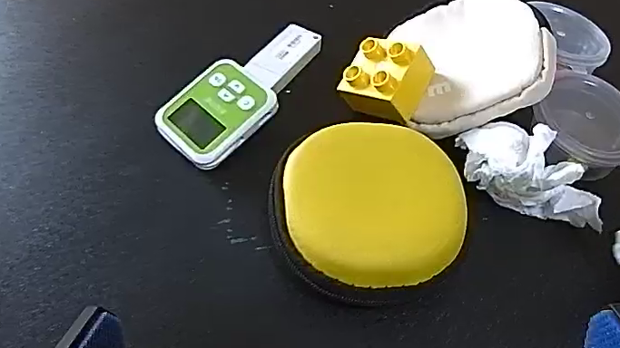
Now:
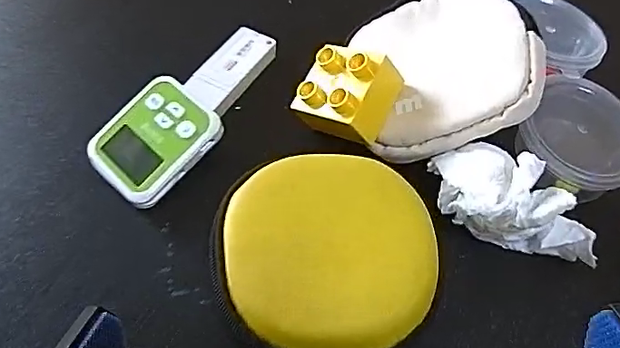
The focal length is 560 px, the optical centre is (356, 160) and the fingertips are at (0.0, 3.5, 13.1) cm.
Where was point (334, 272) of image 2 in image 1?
[379, 217]
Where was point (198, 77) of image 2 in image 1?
[254, 62]
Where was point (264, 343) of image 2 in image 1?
[318, 275]
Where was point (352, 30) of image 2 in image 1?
[389, 28]
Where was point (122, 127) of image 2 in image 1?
[187, 100]
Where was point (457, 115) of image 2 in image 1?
[481, 96]
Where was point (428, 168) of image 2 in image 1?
[456, 143]
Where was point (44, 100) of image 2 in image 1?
[107, 78]
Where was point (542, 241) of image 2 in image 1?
[554, 206]
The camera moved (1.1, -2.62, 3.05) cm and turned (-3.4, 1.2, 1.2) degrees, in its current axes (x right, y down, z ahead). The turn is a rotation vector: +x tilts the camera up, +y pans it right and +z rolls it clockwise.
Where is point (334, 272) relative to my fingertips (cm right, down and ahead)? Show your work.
Same point in image 1: (379, 217)
Lens distortion: small
Corrected for the turn = (379, 217) rotated by (3.4, -1.2, -1.2) degrees = (368, 183)
Disparity in y = 183 - 272 = -89 px
Pixels from centre = 183 - 160 = 23 px
Depth = (focal length * move down - pixels from centre * move ahead) / disparity = (560 * (-2.62) - 23 * 3.05) / (-89) = (-1467.2 - 70.15) / (-89) = -1537.35 / (-89) = 17.3 cm
Right of the camera = (x - centre x) * depth / focal length = (334 - 356) * 17.3 / 560 = -0.7 cm
Down from the camera = (y - centre y) * depth / focal length = (272 - 160) * 17.3 / 560 = 3.5 cm
From the fingertips = (right, down, depth) - fingertips = (-0.7, 3.5, 17.3) - (0.0, 3.5, 13.1) = (-0.7, 0.0, 4.2) cm
Between the fingers? no
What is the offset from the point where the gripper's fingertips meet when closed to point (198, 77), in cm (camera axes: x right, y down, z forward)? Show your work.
Same point in image 1: (254, 62)
Lens distortion: small
Corrected for the turn = (254, 62) rotated by (3.4, -1.2, -1.2) degrees = (238, 29)
Disparity in y = 29 - 77 = -48 px
Pixels from centre = 29 - 160 = -131 px
Depth = (focal length * move down - pixels from centre * move ahead) / disparity = (560 * (-2.62) - (-131) * 3.05) / (-48) = (-1467.2 - (-399.55)) / (-48) = -1067.65 / (-48) = 22.2 cm
Right of the camera ≈ -6.6 cm
Down from the camera ≈ -3.4 cm
From the fingertips = (right, down, depth) - fingertips = (-6.6, -3.4, 22.2) - (0.0, 3.5, 13.1) = (-6.6, -6.9, 9.1) cm
Between the fingers? no
